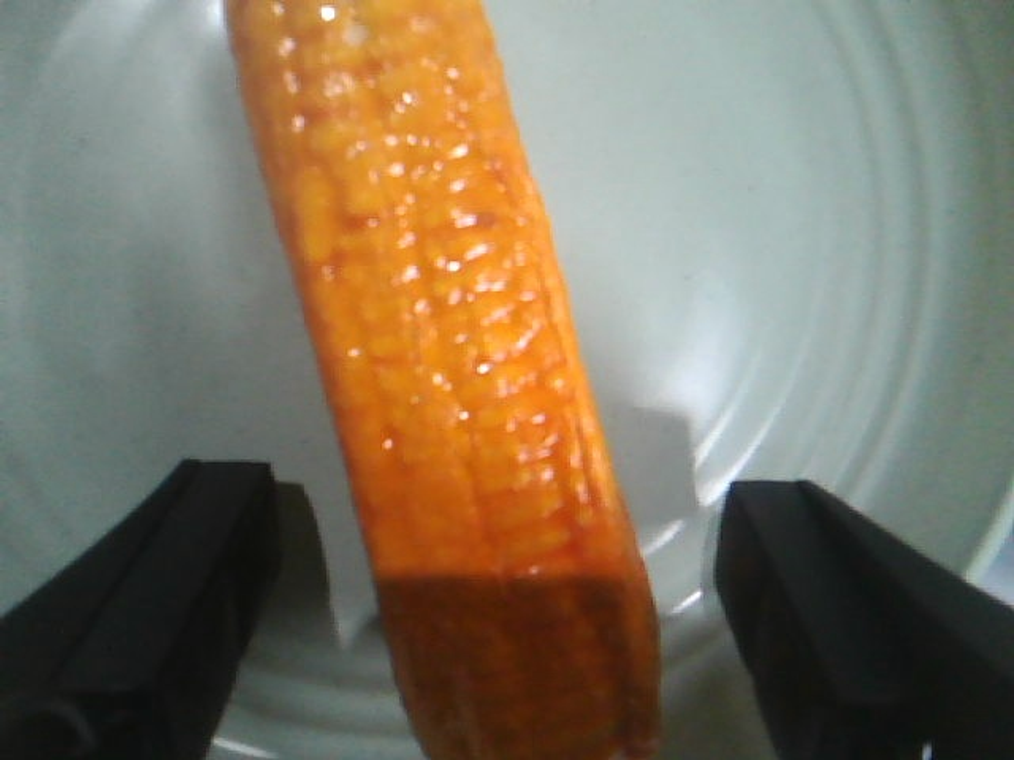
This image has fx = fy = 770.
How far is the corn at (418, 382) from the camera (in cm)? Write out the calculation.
True size ≈ 3.3 cm
Edges: (331, 406), (576, 341)
Size in the image = √((576 - 331)² + (406 - 341)²) = 253 px
Depth = focal length × true size / size in the image = 770 × 3.3 / 253 = 10.0 cm
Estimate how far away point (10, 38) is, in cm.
11.7
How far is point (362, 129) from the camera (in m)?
0.095
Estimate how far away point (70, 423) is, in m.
0.125
